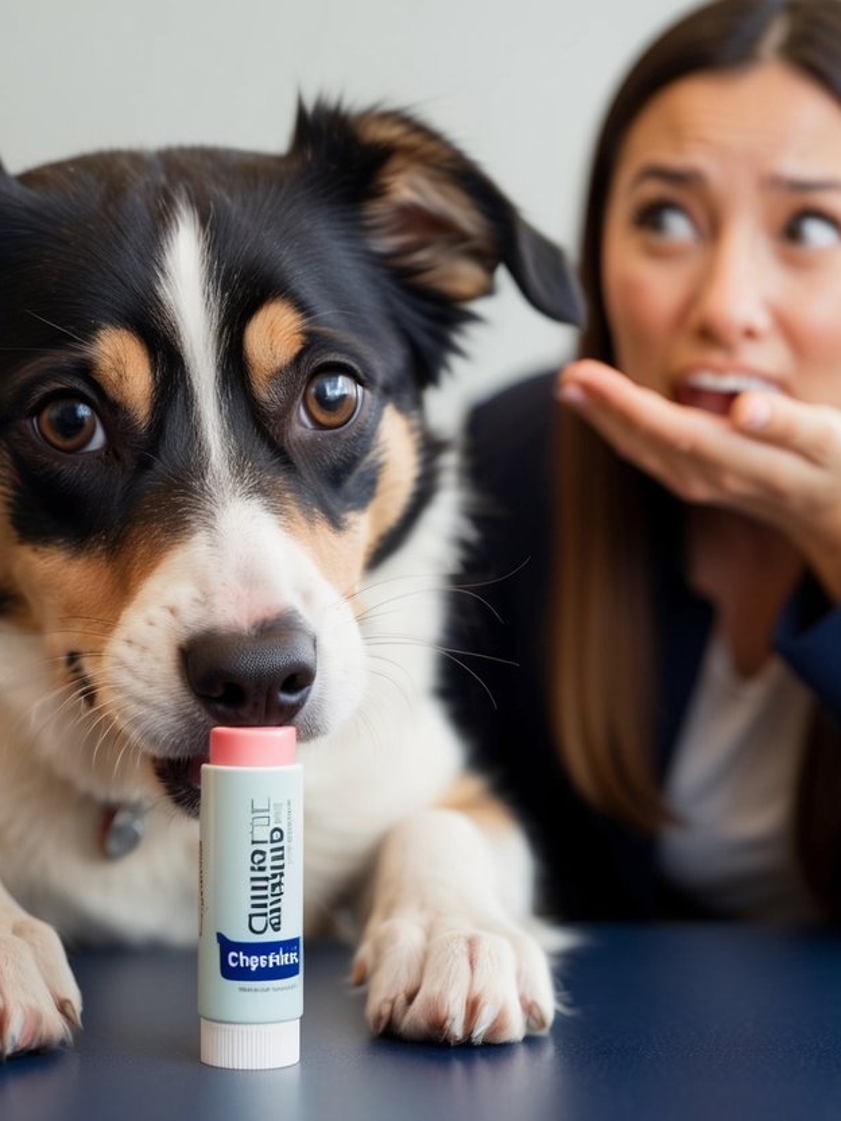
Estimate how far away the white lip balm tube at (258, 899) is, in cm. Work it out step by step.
Edges: (254, 727), (250, 1069)
Physical size ≈ 7.5 cm
Size in pixels = √((254 − 250)² + (1069 − 727)²) = 342 px
Focal length ≈ 2040 px
Depth = focal length × physical size ÷ size in pixels = 2040 × 7.5 ÷ 342 = 44.7 cm
